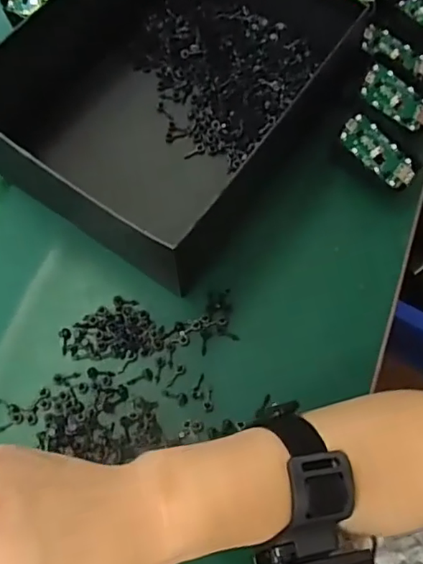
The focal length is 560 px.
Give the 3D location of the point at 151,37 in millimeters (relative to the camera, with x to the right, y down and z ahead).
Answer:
(-49, -201, 455)

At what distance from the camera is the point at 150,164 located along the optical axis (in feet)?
1.409

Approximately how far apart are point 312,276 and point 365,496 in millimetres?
165

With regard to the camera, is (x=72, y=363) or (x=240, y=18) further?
(x=240, y=18)

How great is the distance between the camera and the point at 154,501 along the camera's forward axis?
245 mm

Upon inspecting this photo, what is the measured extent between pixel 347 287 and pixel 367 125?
124mm

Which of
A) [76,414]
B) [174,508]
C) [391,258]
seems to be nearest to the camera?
[174,508]

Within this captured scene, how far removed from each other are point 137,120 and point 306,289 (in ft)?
0.616

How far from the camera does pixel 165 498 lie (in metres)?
0.247

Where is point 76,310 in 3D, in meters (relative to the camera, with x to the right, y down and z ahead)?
(-0.093, 0.020, 0.392)

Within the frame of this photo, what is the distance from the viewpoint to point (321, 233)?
0.415m

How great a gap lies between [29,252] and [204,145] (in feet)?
0.505

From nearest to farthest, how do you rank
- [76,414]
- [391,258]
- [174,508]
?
[174,508]
[76,414]
[391,258]

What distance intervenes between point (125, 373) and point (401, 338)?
394 millimetres

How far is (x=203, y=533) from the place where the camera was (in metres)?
0.246

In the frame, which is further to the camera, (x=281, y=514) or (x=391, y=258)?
(x=391, y=258)

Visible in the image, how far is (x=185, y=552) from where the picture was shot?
243 millimetres

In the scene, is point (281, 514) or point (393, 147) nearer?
point (281, 514)

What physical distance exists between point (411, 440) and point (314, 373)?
97mm

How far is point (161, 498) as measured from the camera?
24.6cm

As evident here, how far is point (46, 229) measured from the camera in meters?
0.418

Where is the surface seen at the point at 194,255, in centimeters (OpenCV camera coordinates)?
(-1.2, -1.9, 39.9)

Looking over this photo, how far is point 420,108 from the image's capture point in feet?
1.415
